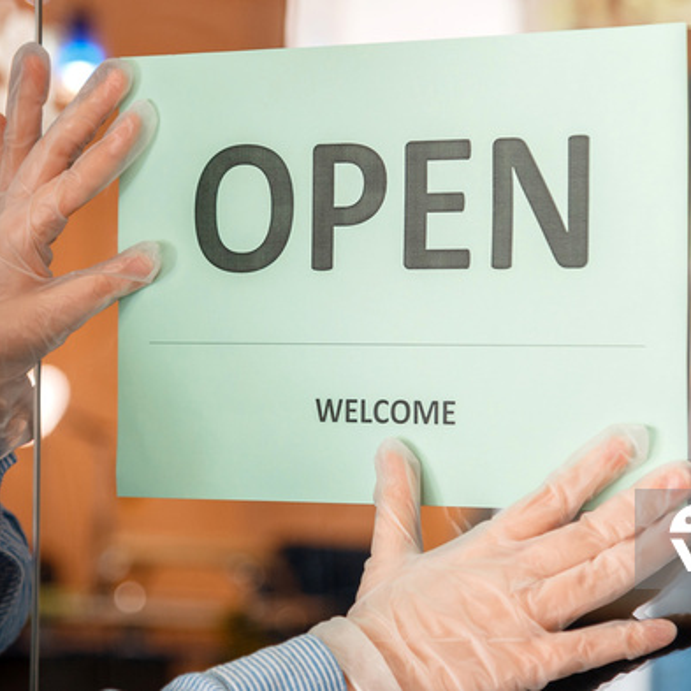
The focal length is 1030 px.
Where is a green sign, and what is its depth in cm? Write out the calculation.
Pixel: (403, 262)
Edge pixels: (123, 347), (688, 178)
Span in pixels = √((688 − 123)² + (347 − 178)²) = 590 px
Physical span ≈ 26.2 cm
Distance = focal length × physical span ÷ span in pixels = 1030 × 26.2 ÷ 590 = 45.7 cm
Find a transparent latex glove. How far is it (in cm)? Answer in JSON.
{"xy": [20, 259], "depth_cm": 49.9}
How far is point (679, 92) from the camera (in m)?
0.432
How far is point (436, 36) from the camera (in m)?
0.458
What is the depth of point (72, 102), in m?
0.498
